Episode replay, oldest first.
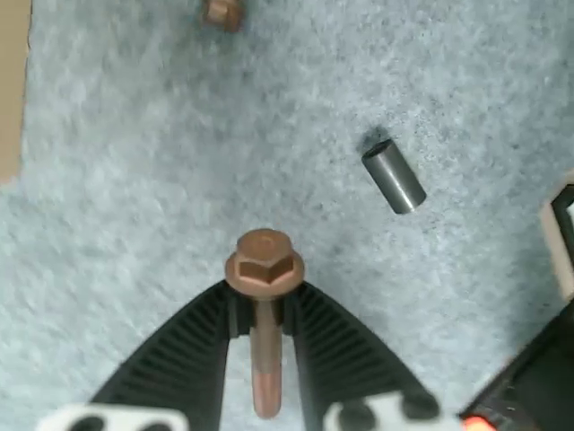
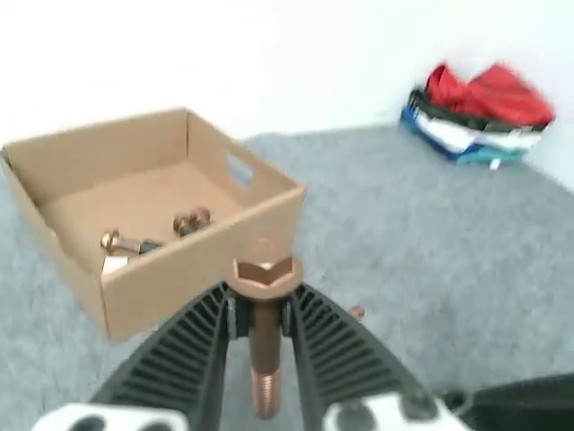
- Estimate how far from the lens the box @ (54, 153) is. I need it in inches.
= 14.6
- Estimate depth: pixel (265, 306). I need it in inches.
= 4.6
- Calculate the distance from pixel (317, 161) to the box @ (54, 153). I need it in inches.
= 12.2
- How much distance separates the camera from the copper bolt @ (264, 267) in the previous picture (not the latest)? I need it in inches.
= 4.0
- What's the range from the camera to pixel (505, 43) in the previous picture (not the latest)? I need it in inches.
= 7.5
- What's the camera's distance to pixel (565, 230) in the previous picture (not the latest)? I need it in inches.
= 8.4
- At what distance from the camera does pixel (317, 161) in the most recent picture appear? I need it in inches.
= 21.6
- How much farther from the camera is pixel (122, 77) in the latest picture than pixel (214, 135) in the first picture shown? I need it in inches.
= 9.2
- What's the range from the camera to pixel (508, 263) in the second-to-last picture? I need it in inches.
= 8.8
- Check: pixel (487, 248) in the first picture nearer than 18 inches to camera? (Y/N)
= Y
